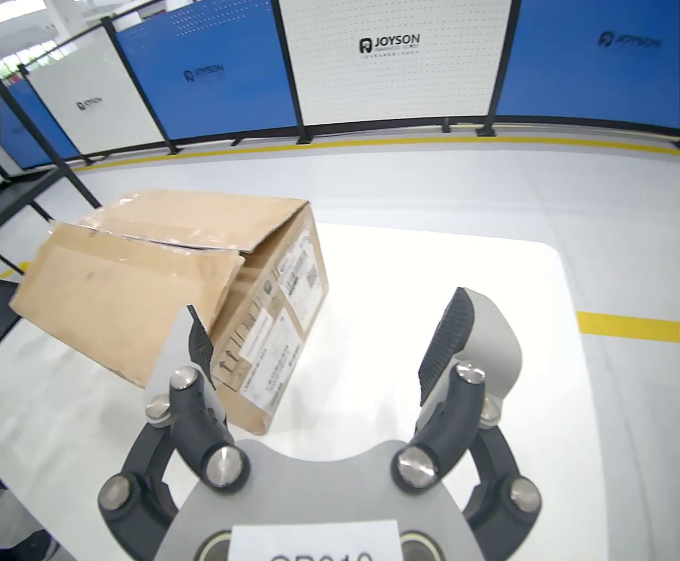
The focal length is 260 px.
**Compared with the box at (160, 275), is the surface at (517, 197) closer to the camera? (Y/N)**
N

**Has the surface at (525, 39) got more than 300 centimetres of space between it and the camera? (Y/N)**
N

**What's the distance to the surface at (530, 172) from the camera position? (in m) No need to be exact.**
1.58 metres

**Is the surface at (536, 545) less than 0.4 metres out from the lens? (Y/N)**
Y

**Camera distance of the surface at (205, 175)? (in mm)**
2101 millimetres

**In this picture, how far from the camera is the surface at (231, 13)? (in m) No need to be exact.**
1.69 metres

